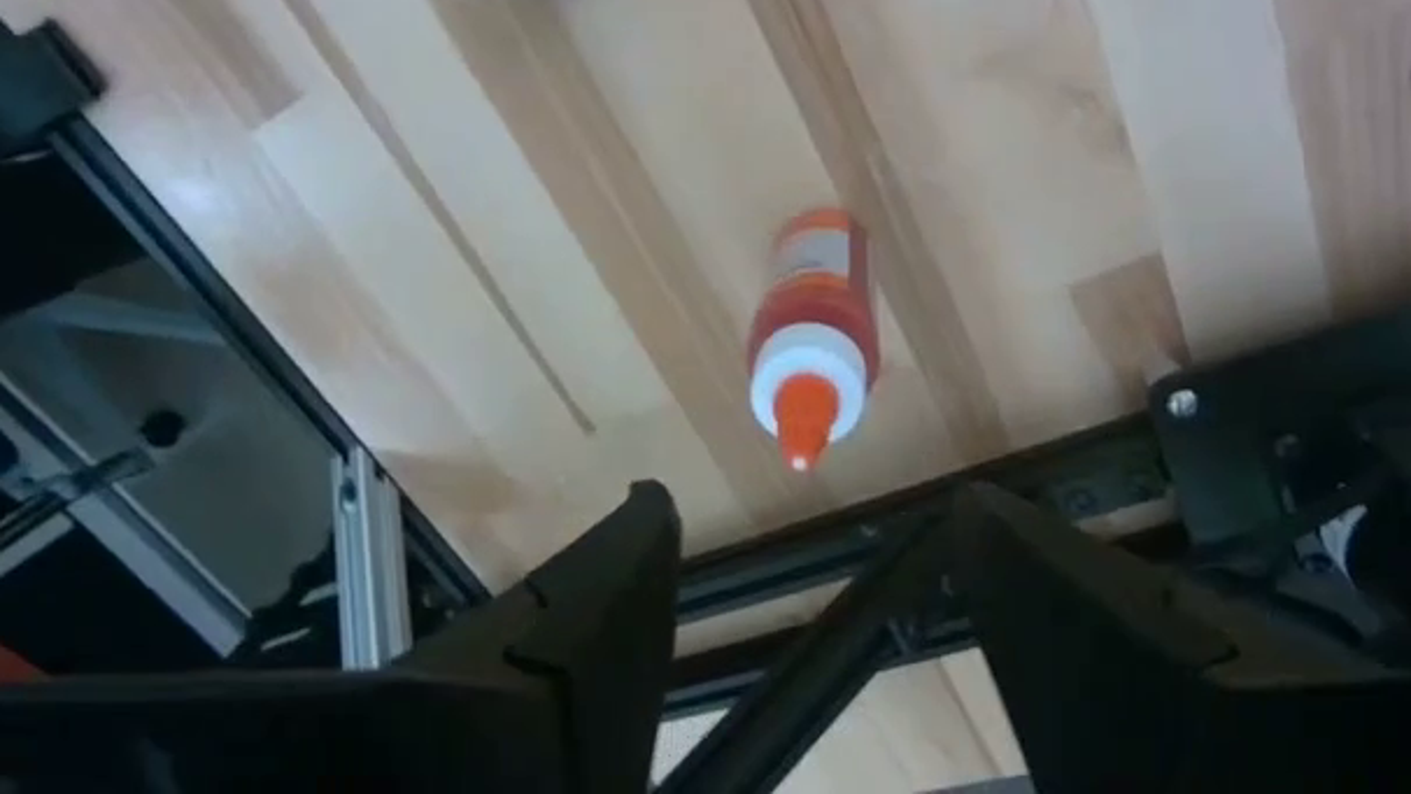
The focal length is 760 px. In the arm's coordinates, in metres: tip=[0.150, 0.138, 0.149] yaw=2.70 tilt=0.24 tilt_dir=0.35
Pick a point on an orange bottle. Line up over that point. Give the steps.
Orange bottle: pixel (806, 336)
Going straight down, the gripper lands at: (867, 188)
Offset right in the image ≈ -0.010 m
Offset up in the image ≈ -0.011 m
Image right, in the arm's axes = (cos(yaw), sin(yaw)) = (cos(2.70), sin(2.70)) = (-0.904, 0.427)
Image up, in the arm's axes = (-sin(yaw), cos(yaw)) = (-0.427, -0.904)
Move = offset right × image right + offset up × image up = -0.010 × (-0.904, 0.427) + (-0.011) × (-0.427, -0.904) = (0.014, 0.006) m
New position = tip + move = (0.150, 0.138) + (0.014, 0.006) = (0.164, 0.144) m
Length of the move = √(0.014² + 0.006²) = 0.015 m
Lined up to begin with (within 0.02 m)? 0.015 < 0.02, so yes
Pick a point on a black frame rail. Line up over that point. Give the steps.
Black frame rail: pixel (1305, 422)
Going straight down, the gripper lands at: (867, 188)
Offset right in the image ≈ 0.146 m
Offset up in the image ≈ -0.061 m
Image right, in the arm's axes = (cos(yaw), sin(yaw)) = (cos(2.70), sin(2.70)) = (-0.904, 0.427)
Image up, in the arm's axes = (-sin(yaw), cos(yaw)) = (-0.427, -0.904)
Move = offset right × image right + offset up × image up = 0.146 × (-0.904, 0.427) + (-0.061) × (-0.427, -0.904) = (-0.106, 0.117) m
New position = tip + move = (0.150, 0.138) + (-0.106, 0.117) = (0.044, 0.255) m
Length of the move = √((-0.106)² + 0.117²) = 0.158 m
Lined up to begin with (within 0.02 m)? 0.158 ≥ 0.02, so no
